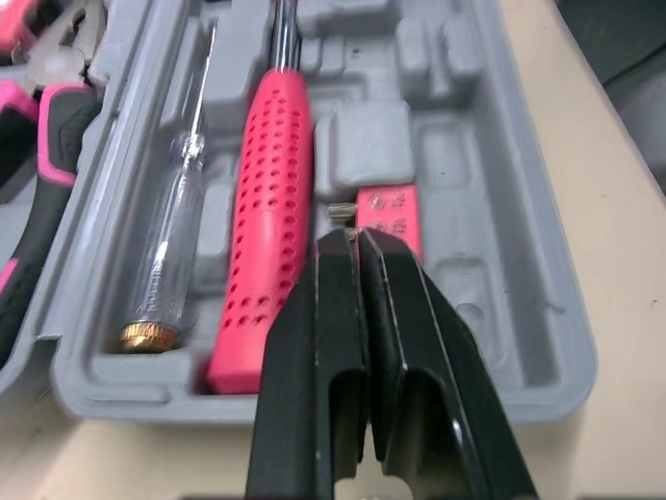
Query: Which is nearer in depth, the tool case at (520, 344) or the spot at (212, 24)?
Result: tool case at (520, 344)
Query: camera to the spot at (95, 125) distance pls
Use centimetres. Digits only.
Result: 12.8
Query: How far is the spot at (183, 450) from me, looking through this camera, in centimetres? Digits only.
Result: 10.7
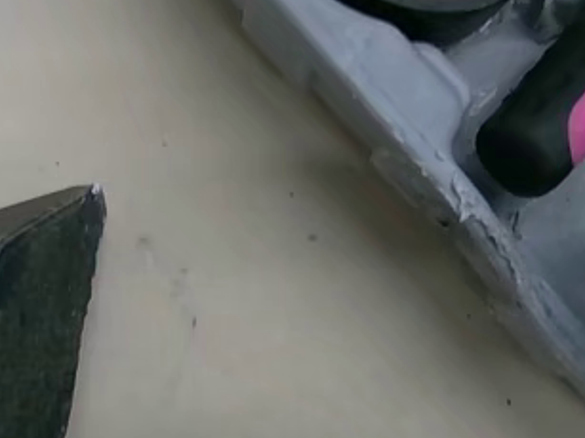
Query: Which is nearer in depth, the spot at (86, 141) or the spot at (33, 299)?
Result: spot at (33, 299)
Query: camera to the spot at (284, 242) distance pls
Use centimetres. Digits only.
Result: 11.1
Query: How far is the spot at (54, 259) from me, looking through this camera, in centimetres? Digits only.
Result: 8.6
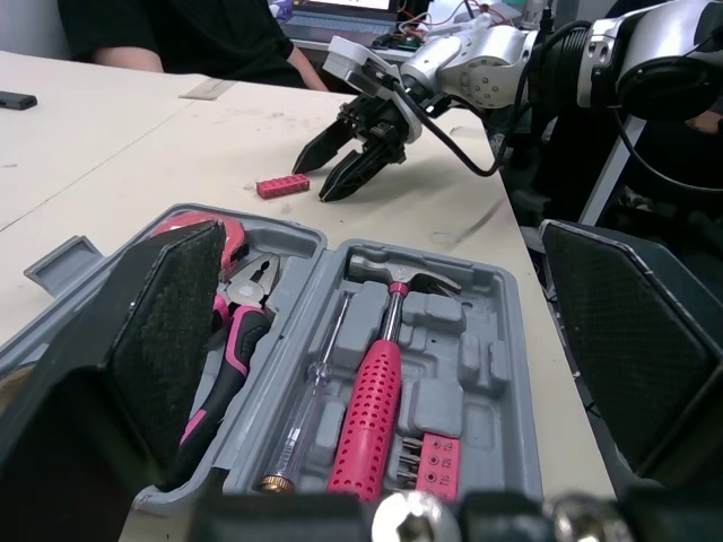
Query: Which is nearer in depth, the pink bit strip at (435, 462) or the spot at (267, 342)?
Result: pink bit strip at (435, 462)
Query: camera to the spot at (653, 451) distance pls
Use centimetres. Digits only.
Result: 6.5
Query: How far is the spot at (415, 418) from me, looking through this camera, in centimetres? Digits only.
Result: 19.3
